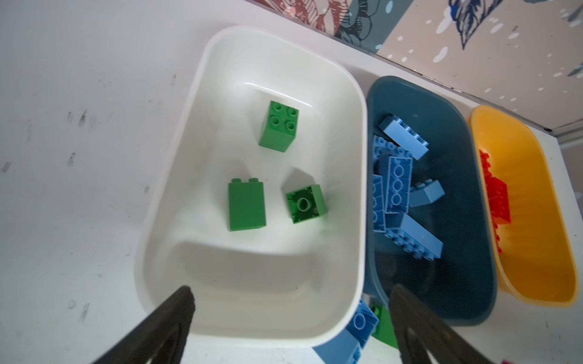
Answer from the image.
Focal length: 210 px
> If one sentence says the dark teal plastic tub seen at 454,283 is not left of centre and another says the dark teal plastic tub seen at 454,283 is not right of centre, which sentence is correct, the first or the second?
the first
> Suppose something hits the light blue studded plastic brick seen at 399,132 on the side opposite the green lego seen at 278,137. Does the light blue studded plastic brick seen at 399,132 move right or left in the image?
left
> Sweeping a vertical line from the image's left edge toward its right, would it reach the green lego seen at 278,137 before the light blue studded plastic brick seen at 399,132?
yes
